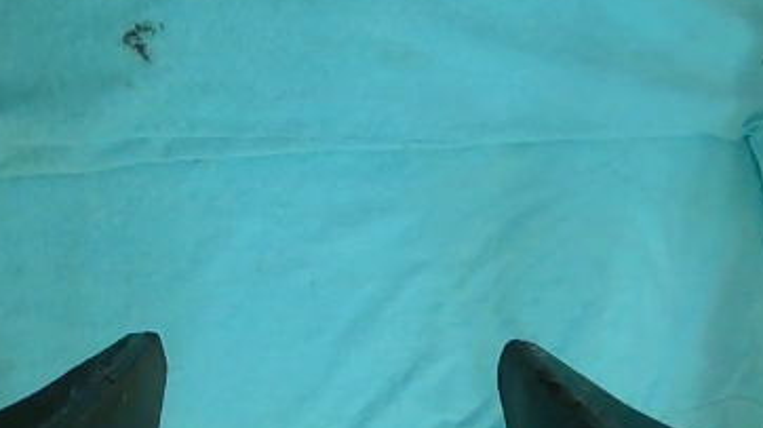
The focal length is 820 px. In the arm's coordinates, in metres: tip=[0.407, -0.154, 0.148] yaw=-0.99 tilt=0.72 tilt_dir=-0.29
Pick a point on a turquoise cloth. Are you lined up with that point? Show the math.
Turquoise cloth: at (317, 81)
Going straight down, the gripper lands at: (94, 157)
Error right in the image: about 0.077 m
Error up in the image: about 0.014 m
Image right, in the arm's axes = (cos(yaw), sin(yaw)) = (cos(-0.99), sin(-0.99)) = (0.549, -0.836)
Image up, in the arm's axes = (-sin(yaw), cos(yaw)) = (0.836, 0.549)
Move = error right * image right + error up * image up = 0.077 * (0.549, -0.836) + 0.014 * (0.836, 0.549) = (0.054, -0.057) m
New position = tip + move = (0.407, -0.154) + (0.054, -0.057) = (0.461, -0.211) m
Length of the move = sqrt(0.054^2 + (-0.057)^2) = 0.079 m
Lined up (within 0.02 m)? 0.079 >= 0.02, so no
